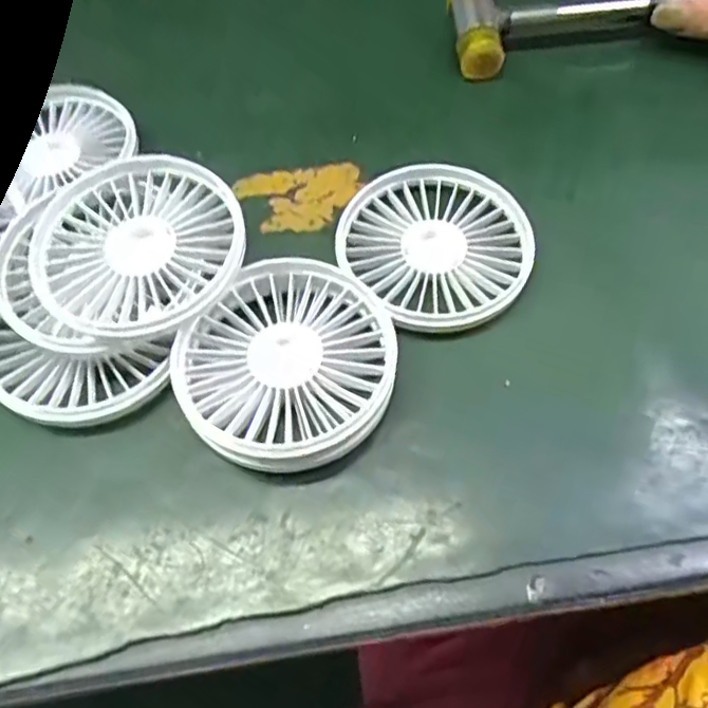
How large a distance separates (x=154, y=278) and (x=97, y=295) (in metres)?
0.025

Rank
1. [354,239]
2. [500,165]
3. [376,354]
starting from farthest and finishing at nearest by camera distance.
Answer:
[500,165] > [354,239] > [376,354]

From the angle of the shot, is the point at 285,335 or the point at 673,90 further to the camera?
the point at 673,90

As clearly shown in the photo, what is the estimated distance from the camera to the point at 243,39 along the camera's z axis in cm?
36.7

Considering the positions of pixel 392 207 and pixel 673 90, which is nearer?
pixel 392 207

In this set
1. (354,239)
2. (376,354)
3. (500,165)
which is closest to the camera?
(376,354)

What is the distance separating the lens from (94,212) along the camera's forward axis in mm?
295

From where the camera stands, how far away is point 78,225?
29.2cm

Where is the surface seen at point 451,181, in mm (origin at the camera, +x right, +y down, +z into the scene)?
(47, -84, 327)

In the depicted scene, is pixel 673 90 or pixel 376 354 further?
pixel 673 90

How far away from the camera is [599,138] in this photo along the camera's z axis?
35.6cm

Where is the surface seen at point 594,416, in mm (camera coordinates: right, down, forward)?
(141, 37, 397)

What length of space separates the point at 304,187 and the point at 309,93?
0.207 ft

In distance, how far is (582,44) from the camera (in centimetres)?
37.8

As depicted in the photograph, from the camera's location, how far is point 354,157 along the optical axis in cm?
35.4

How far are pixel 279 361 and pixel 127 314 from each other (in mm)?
66

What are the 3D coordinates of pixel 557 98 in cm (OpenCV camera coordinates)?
(11.1, -13.9, 36.7)

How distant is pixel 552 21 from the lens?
0.369 m

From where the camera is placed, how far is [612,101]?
362 millimetres

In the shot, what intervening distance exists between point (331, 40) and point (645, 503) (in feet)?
1.042

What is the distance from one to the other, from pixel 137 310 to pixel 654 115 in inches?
11.10

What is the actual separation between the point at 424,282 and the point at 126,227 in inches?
5.25

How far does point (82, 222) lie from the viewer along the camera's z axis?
292mm
